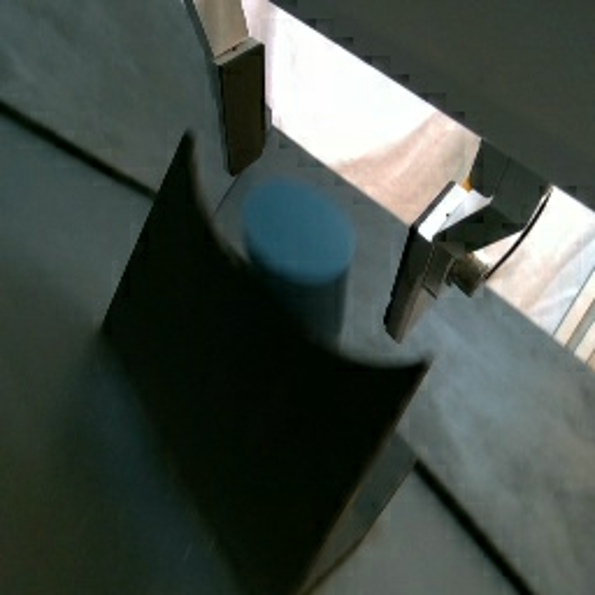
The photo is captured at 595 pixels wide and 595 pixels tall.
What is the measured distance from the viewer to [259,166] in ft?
1.72

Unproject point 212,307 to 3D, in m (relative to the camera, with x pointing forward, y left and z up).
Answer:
(0.131, 0.028, -0.002)

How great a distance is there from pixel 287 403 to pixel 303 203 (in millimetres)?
51

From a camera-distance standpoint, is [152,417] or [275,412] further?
[152,417]

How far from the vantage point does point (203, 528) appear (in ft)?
0.39

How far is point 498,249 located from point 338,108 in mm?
317

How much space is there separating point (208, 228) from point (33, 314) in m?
0.07

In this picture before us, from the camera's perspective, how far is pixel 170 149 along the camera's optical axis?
0.41 m

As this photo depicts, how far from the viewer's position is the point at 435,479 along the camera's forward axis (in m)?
0.29

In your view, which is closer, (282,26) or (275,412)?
(275,412)

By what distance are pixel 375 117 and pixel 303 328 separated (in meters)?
0.56

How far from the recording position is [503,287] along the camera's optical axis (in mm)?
492

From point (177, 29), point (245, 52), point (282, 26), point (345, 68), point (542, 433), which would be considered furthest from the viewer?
point (282, 26)

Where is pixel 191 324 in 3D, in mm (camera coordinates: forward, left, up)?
(136, 37, -7)

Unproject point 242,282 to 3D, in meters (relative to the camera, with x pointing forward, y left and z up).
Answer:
(0.126, 0.016, 0.005)

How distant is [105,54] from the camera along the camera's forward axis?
349 mm

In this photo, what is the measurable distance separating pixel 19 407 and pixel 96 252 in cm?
12.1

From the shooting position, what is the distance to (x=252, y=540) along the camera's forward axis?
112mm

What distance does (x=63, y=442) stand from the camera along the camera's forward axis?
0.351 feet

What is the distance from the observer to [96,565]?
0.288 feet

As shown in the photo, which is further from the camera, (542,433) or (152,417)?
(542,433)

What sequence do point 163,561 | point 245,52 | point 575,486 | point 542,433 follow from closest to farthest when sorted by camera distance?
point 163,561
point 245,52
point 575,486
point 542,433

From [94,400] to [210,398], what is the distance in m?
0.04
